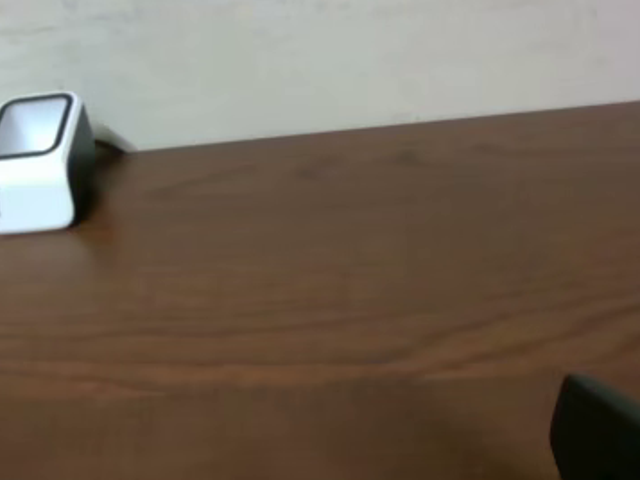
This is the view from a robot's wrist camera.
Q: Estimate the distance from the camera to pixel (40,153).
A: approx. 45.0 cm
Q: Say which is nearer to the lens: pixel (423,140) or pixel (253,224).
A: pixel (253,224)
Q: What's the depth of pixel (76,350) in this frame?
A: approx. 34.8 cm
Q: How far does the camera sit from pixel (626,285)?
A: approx. 36.7 cm
Q: please estimate depth for pixel (269,104)
A: approx. 57.8 cm
Q: How far does pixel (610,317) lie from the point of view of this shot?
A: approx. 34.5 cm
Q: Using depth, how far is pixel (253,224) from pixel (76,350)?
A: approx. 16.8 cm
